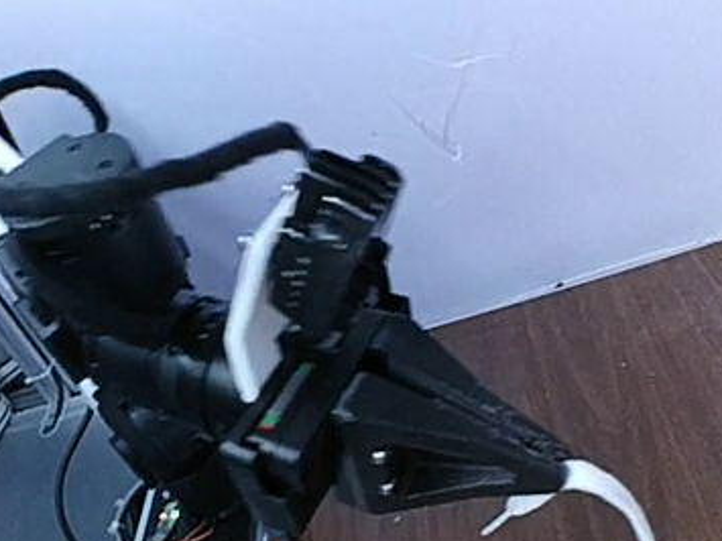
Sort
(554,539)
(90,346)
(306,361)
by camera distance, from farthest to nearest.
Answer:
(554,539)
(90,346)
(306,361)

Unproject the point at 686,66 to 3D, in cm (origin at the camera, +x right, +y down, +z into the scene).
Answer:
(29.5, -18.4, 55.9)

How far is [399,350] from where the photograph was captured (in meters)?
0.23

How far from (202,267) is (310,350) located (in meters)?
0.47

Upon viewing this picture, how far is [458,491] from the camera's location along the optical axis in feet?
0.77

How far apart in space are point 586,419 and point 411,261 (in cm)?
25.0

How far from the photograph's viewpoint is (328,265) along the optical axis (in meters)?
0.18

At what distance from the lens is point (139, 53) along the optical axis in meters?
0.56

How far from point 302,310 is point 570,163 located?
18.91 inches

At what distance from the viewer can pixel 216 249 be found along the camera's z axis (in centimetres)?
67.0

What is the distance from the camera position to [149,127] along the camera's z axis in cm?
59.3

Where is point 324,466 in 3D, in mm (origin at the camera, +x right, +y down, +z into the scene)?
(-12, 66, 225)

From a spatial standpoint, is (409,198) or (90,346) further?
(409,198)

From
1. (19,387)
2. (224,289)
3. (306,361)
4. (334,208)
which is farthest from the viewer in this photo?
(19,387)

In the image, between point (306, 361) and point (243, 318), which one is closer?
point (243, 318)

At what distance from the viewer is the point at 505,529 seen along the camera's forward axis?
0.44 metres

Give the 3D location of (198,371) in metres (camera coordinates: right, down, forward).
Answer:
(-0.062, 0.039, 0.258)

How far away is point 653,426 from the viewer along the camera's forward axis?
462 millimetres

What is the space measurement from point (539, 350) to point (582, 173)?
174mm

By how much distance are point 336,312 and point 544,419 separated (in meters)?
0.36

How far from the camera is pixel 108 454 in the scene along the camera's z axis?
2.114 ft

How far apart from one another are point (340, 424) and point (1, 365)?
29.62 inches

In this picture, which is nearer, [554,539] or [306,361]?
[306,361]
